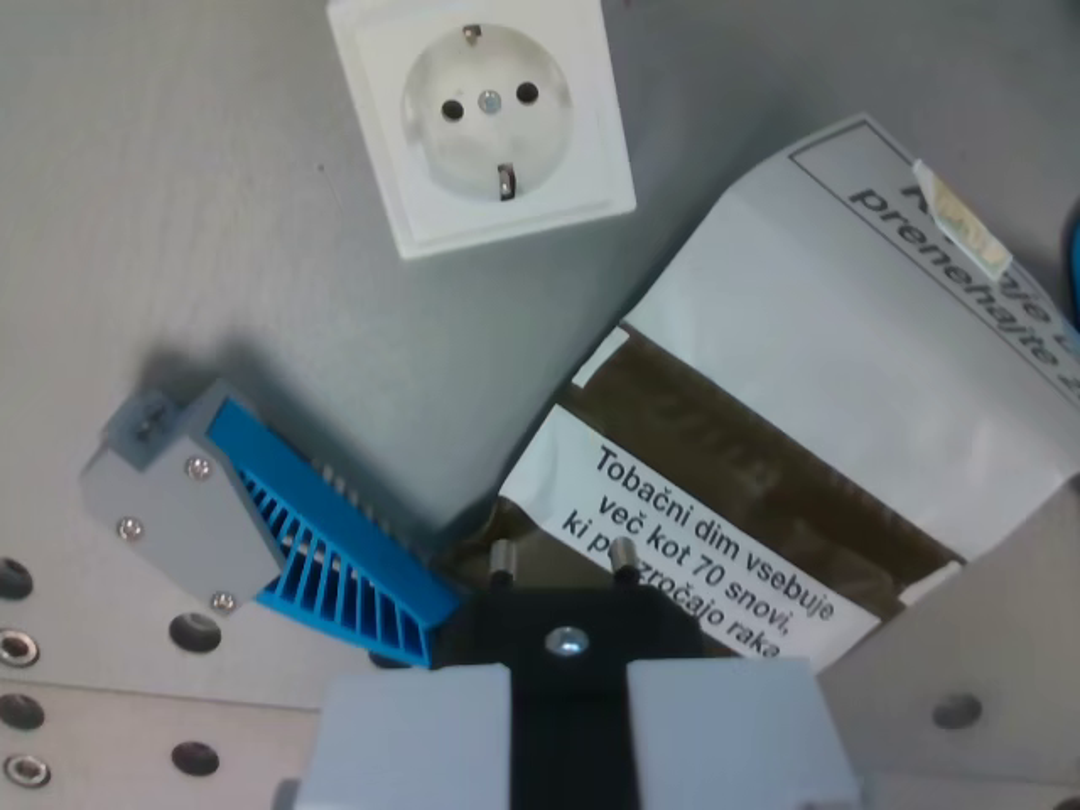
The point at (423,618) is 0.03 meters above the table.
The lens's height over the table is 0.30 meters.
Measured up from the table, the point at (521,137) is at 0.03 meters.
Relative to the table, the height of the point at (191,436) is 0.04 meters.
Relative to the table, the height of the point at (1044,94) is 0.00 meters.
